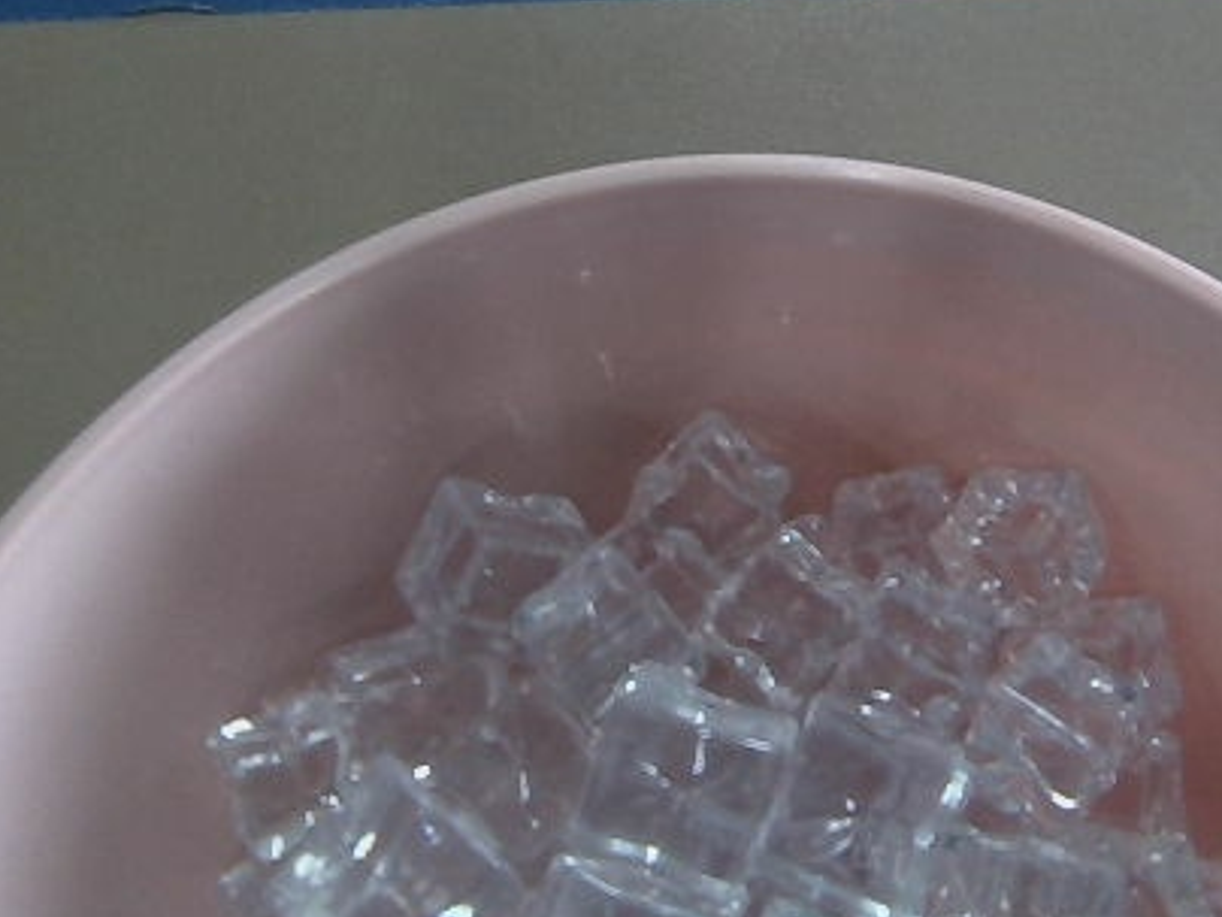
How much distance separates the camera from the ice seen at (685, 767) (centimetres)?
=> The camera depth at the ice seen at (685, 767) is 20 centimetres.
Quick one: is the ice seen at (685, 767) under 5.3 centimetres wide? Write 1 for yes and 0 for no.
=> 1
